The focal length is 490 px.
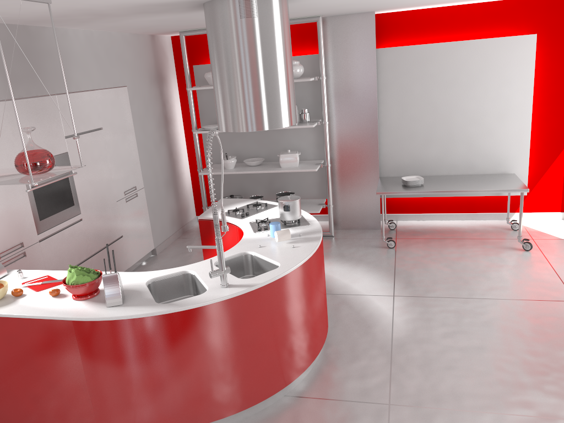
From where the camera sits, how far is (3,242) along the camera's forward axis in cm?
375

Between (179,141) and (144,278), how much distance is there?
387 centimetres

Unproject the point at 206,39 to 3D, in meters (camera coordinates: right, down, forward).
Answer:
(-0.99, -2.25, 6.39)

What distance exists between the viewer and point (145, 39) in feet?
19.2

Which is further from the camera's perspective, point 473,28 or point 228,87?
point 473,28

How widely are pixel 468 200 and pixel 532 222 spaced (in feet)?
2.58

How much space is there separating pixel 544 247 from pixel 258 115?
359 centimetres

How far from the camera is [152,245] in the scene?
5969mm

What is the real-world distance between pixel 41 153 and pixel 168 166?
143 inches

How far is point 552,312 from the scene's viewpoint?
13.1ft

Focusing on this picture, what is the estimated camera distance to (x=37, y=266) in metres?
4.09

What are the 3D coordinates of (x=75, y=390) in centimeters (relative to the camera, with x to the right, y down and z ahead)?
(-121, 105, 286)

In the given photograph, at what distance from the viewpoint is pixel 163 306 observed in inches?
107

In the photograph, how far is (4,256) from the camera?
12.3 feet

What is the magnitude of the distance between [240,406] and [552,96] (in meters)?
5.00

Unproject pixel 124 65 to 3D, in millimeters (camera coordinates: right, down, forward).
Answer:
(-1745, -1617, 5401)

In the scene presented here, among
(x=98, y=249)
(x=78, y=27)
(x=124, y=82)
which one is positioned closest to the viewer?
(x=78, y=27)

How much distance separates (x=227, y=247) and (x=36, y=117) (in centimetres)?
194

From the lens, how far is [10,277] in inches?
131

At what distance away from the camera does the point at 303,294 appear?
324cm

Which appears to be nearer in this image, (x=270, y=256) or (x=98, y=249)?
(x=270, y=256)

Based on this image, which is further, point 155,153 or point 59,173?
point 155,153

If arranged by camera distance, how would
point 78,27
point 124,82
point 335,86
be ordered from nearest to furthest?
point 78,27, point 124,82, point 335,86
